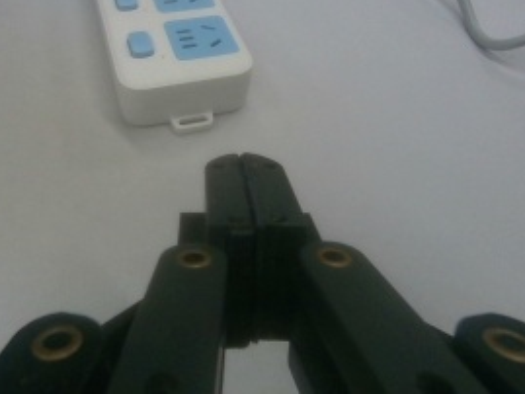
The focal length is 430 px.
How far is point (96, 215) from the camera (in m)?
0.194
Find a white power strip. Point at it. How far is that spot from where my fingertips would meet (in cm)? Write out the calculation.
Where the fingertips would meet: at (235, 184), depth: about 11.2 cm
White power strip: at (180, 59), depth: about 21.7 cm
Ahead = object depth - fingertip depth = 21.7 - 11.2 = 10.5 cm
Right of the fingertips: about -2.0 cm
Down from the fingertips: about -5.8 cm
Distance = sqrt(ahead^2 + right^2 + down^2) = sqrt(10.5^2 + (-2.0)^2 + (-5.8)^2) = 12.2 cm
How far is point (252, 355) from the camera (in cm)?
16.3
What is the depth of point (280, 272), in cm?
8.1
